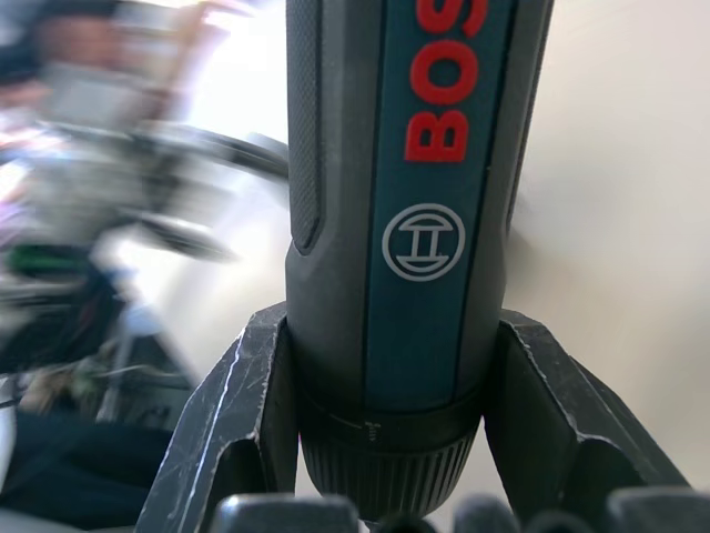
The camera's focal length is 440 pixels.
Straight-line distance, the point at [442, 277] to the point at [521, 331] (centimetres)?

That's roughly 2.1 cm.

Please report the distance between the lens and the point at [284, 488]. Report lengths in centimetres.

It's about 6.2 cm away.

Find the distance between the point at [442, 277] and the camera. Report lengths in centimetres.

Roughly 6.1 cm.

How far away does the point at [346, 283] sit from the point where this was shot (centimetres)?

Approximately 6.2 cm.

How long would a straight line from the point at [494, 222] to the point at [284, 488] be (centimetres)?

About 4.8 cm apart.

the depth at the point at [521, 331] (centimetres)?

7.2 cm from the camera.

